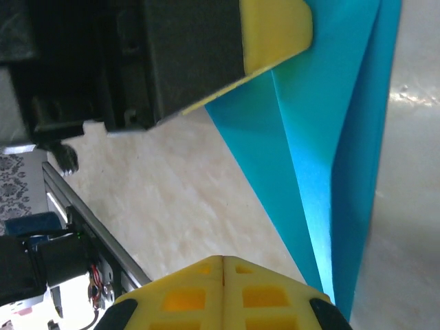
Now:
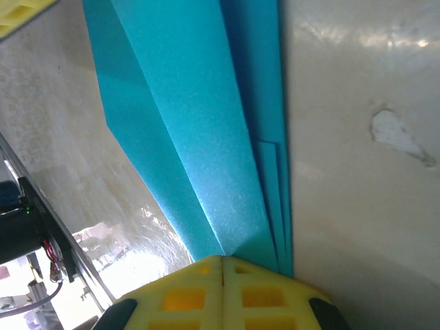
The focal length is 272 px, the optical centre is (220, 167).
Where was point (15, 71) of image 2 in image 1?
hidden
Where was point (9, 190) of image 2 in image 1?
[49, 221]
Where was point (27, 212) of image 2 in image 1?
[78, 237]
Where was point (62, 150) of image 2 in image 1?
[142, 170]
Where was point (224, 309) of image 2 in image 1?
on the gripper
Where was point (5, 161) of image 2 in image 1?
[48, 193]
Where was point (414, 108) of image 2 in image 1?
out of view
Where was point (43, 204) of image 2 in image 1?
[93, 230]
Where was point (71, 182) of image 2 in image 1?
[145, 199]
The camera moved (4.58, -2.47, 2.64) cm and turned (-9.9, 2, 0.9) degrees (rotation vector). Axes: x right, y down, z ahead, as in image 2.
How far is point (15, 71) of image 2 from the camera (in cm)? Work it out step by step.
Match in image 1: hidden, so can't triangulate
Depth by eye ≈ 25.3 cm
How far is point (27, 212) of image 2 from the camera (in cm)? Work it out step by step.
Match in image 1: (78, 237)
Lens distortion: small
With the camera's turn undone = (78, 237) rotated by (9.9, -2, -0.9) degrees = (71, 192)
Parallax in x = 71 - 27 = 44 px
Pixels from centre = 71 - 220 = -149 px
Depth = (focal length × move right - pixels from centre × move ahead) / parallax = (272 × 4.58 - (-149) × 2.64) / 44 = (1245.76 - (-393.36)) / 44 = 1639.12 / 44 = 37.3 cm
